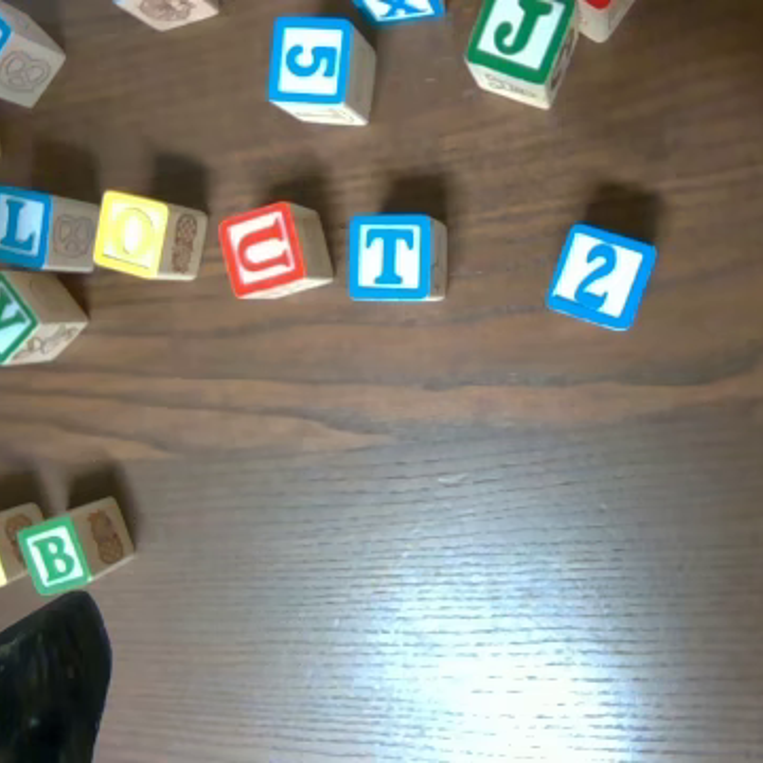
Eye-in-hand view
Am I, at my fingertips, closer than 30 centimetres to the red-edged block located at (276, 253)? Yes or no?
yes

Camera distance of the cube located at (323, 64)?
roughly 24.6 centimetres

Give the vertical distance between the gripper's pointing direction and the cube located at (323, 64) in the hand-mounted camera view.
7.2 centimetres up

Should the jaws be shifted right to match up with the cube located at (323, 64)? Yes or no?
no

